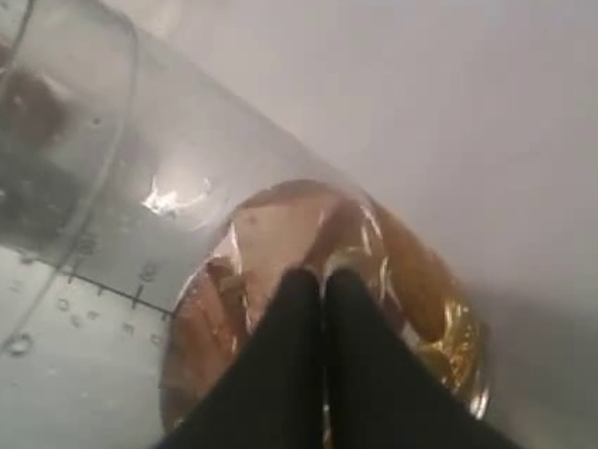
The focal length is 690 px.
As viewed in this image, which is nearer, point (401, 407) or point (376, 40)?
point (401, 407)

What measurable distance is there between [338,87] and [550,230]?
0.126 metres

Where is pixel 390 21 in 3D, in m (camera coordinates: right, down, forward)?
(0.040, -0.087, 0.293)

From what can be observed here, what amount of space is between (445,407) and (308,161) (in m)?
0.215

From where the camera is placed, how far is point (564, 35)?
22.6 cm

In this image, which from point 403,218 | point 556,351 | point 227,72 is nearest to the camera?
point 556,351

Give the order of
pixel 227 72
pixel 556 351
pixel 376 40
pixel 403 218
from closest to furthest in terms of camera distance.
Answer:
pixel 556 351, pixel 403 218, pixel 376 40, pixel 227 72

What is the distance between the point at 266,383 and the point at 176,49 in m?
0.370

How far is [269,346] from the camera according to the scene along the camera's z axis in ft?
0.303

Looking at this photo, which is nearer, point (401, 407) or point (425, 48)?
point (401, 407)

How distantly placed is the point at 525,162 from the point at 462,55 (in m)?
0.059

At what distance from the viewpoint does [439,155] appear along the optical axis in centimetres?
24.1

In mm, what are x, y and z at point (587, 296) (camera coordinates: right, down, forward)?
(75, 18, 185)

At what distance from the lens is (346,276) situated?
115 millimetres

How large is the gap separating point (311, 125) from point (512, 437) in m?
0.157

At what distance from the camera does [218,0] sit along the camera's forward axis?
422 millimetres

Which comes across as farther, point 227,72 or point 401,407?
point 227,72

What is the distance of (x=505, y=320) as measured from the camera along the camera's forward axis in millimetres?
198

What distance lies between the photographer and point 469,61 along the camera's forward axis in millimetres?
250

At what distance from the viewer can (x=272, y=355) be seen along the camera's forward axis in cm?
9.0

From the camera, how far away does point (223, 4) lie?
414 mm

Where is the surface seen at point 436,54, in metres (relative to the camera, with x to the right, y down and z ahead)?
(0.054, -0.066, 0.264)

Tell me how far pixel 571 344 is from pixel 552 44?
0.102 m
